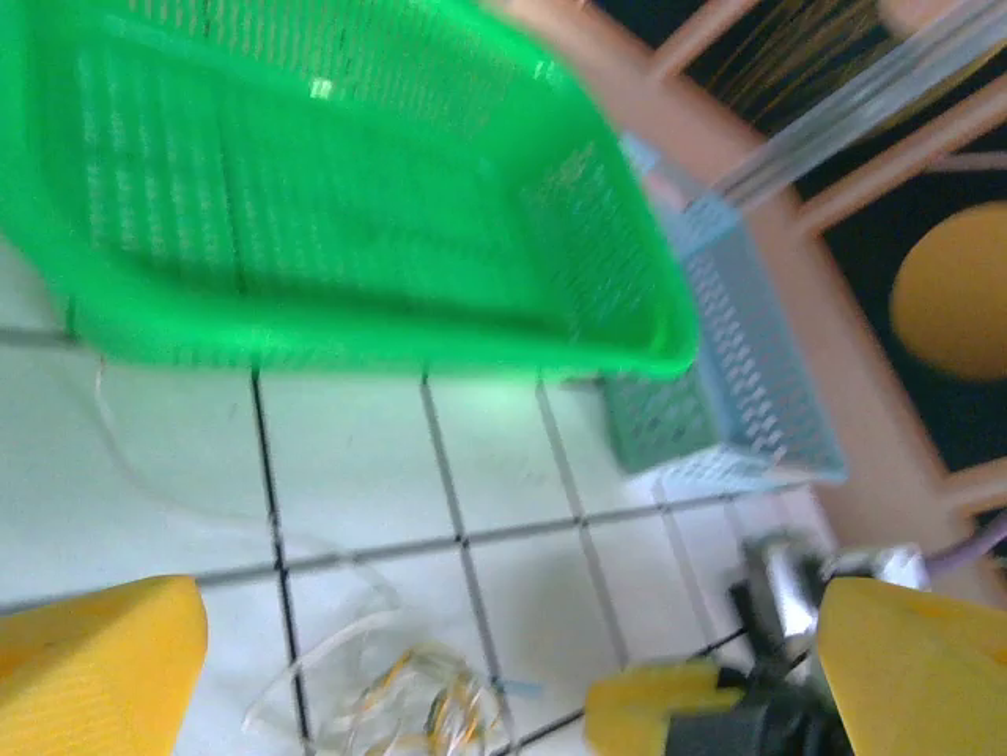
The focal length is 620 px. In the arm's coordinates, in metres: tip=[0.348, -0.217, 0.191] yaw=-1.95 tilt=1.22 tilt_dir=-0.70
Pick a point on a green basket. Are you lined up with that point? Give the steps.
Green basket: pixel (249, 181)
Where the gripper would land if lowered straight down: (144, 732)
Error right in the image ≈ -0.034 m (measured in the arm's xy plane; from this camera angle, the point appears right of the landing spot)
Error up in the image ≈ 0.256 m
Image right, in the arm's axes = (cos(yaw), sin(yaw)) = (cos(-1.95), sin(-1.95)) = (-0.370, -0.929)
Image up, in the arm's axes = (-sin(yaw), cos(yaw)) = (0.929, -0.370)
Move = error right × image right + error up × image up = -0.034 × (-0.370, -0.929) + 0.256 × (0.929, -0.370) = (0.250, -0.063) m
Goal = tip + move = (0.348, -0.217) + (0.250, -0.063) = (0.598, -0.280) m
Distance to move = √(0.250² + (-0.063)²) = 0.258 m
Lined up (within 0.02 m)? 0.258 ≥ 0.02, so no
